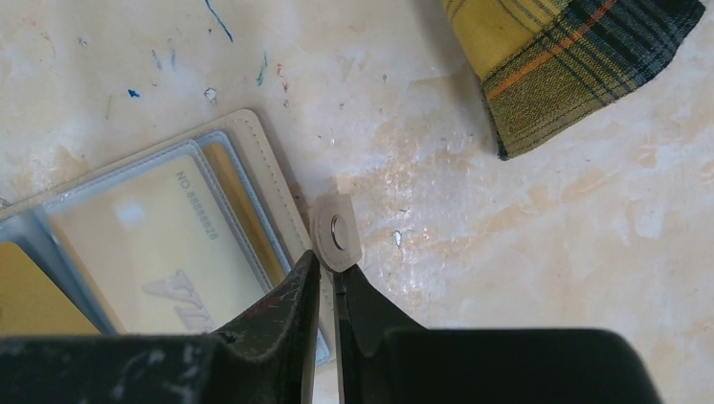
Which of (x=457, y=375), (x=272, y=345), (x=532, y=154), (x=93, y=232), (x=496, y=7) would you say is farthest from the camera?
(x=532, y=154)

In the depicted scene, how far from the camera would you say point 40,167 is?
5.38 inches

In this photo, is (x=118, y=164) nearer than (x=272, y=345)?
No

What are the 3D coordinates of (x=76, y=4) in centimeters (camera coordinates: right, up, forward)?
(-9.1, 6.4, 12.9)

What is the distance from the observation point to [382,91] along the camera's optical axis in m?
0.148

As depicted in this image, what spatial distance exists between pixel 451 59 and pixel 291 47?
0.186 feet

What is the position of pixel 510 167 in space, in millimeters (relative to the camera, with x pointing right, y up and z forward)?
(58, 13, 160)

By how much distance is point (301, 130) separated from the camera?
0.481 feet

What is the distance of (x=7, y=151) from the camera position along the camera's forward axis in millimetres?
134

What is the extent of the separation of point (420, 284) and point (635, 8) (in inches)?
4.33

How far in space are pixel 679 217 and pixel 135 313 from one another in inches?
8.52

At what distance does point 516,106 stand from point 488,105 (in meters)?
0.017

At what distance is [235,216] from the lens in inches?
5.71

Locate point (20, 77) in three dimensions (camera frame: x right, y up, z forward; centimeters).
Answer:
(-11.1, 4.1, 13.0)

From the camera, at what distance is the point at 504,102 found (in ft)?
0.419

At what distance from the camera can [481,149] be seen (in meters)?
0.157

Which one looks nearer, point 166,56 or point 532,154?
point 166,56

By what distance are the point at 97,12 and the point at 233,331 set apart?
11.9cm

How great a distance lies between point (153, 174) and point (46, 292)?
0.053m

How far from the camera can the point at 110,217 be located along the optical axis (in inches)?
5.31

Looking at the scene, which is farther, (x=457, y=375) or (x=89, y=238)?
(x=89, y=238)

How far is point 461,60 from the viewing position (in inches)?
5.90

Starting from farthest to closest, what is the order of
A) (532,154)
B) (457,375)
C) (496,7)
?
(532,154) → (496,7) → (457,375)
